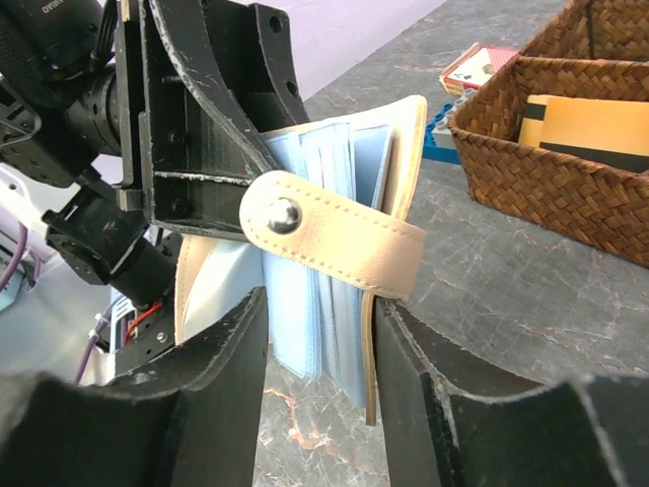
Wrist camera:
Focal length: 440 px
(1) Camera distance of point (167, 257)? Round it. Answer in a sentence.
Solution: The z-distance from the camera to point (167, 257) is 55 centimetres.
(2) What is the depth value of point (190, 390)? Round it. Answer in a sentence.
Solution: The depth of point (190, 390) is 6 centimetres.
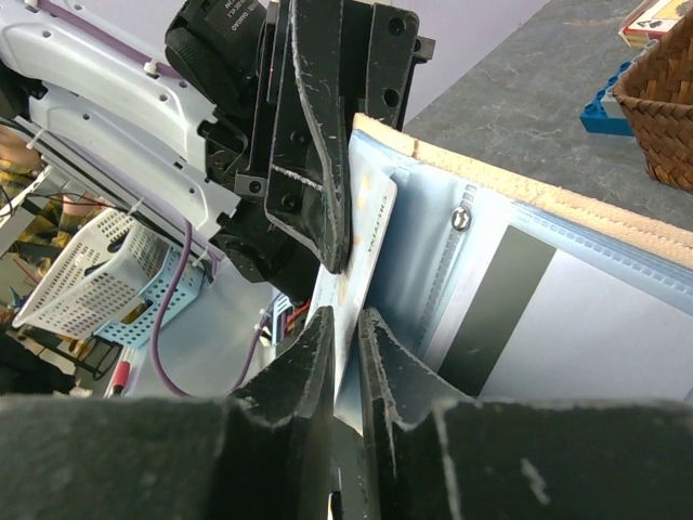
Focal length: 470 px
(3) Camera distance of point (666, 234)? Round it. Answer in a sentence.
Solution: The z-distance from the camera to point (666, 234) is 10 centimetres.
(4) What is the depth value of point (481, 147)? Round it. Answer in a sentence.
Solution: The depth of point (481, 147) is 52 centimetres.
